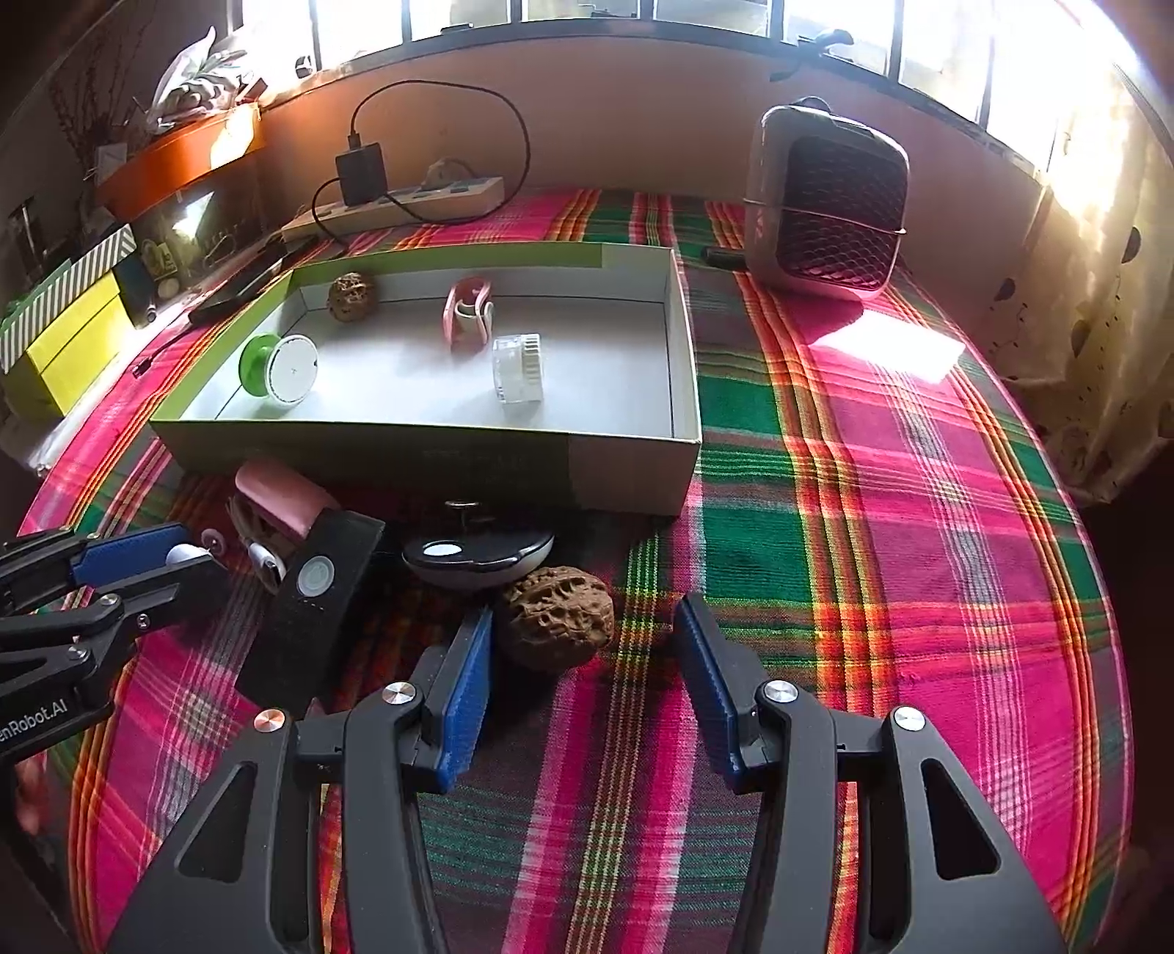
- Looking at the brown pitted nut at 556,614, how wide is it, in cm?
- My estimate is 2.9 cm.
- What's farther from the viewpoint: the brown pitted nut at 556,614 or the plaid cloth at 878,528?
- My answer is the plaid cloth.
